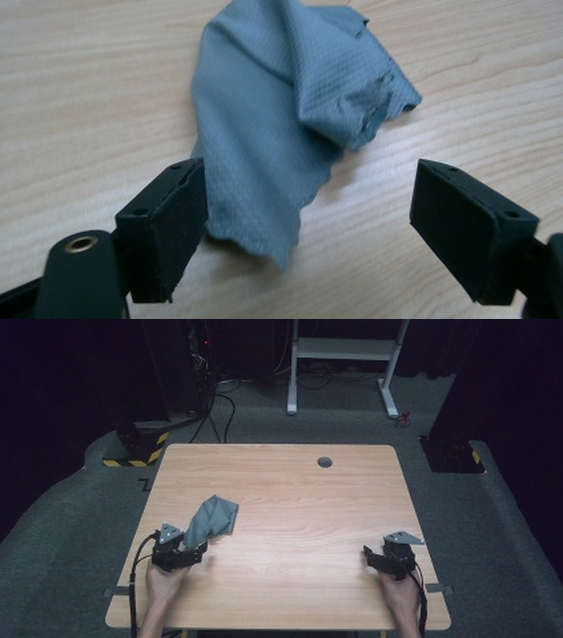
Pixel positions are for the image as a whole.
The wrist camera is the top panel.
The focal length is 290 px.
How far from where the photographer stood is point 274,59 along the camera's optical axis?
0.555 feet

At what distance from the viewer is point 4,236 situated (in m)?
0.117

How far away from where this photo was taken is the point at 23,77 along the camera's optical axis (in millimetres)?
165

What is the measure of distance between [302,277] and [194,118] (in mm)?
96

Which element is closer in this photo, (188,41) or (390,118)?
(390,118)

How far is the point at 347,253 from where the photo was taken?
4.76 inches

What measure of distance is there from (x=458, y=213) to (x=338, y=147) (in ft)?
0.257

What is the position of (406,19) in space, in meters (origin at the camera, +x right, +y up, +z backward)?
(0.094, 0.106, -0.219)

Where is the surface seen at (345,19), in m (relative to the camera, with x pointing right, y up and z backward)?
(0.042, 0.093, -0.193)

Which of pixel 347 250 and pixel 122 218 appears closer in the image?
pixel 122 218

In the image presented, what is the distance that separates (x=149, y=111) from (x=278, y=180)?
0.082 meters

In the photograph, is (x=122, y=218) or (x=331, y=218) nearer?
(x=122, y=218)

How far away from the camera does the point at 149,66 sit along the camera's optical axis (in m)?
0.176

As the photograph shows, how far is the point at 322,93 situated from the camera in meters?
0.135

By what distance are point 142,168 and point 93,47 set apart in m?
0.102

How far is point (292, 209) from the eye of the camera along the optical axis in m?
0.127

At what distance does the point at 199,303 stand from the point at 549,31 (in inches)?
11.78

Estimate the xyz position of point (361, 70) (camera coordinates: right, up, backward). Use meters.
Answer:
(0.037, 0.041, -0.136)

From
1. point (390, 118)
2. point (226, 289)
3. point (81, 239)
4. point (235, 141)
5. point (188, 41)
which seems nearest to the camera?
point (81, 239)

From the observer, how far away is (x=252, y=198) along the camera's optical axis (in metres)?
0.111

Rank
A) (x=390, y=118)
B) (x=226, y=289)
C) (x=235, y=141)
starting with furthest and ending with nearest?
(x=390, y=118)
(x=235, y=141)
(x=226, y=289)

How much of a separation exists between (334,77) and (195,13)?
0.129 metres

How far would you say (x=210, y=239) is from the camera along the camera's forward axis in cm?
12.1
